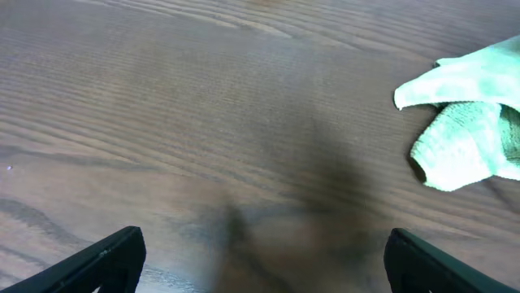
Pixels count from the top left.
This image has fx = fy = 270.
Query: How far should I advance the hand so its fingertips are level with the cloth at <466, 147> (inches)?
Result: About 4.6 inches
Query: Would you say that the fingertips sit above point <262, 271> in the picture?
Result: Yes
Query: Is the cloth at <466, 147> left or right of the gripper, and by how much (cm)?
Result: 16.4 centimeters to the right
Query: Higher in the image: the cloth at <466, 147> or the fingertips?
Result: The cloth at <466, 147>
